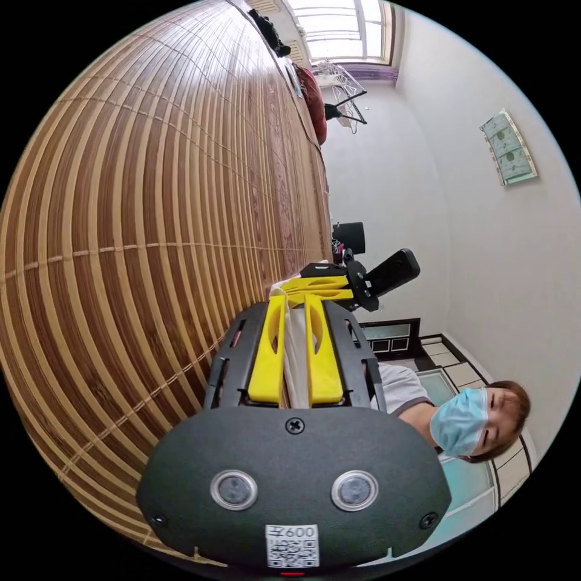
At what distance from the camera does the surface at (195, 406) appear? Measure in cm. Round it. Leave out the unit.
11
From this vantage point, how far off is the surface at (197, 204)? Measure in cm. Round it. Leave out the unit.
12
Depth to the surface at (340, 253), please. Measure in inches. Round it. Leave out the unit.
58
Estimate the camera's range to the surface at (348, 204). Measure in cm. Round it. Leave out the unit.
317
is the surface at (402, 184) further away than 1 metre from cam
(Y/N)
Y
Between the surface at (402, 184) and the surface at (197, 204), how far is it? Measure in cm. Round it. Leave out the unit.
411
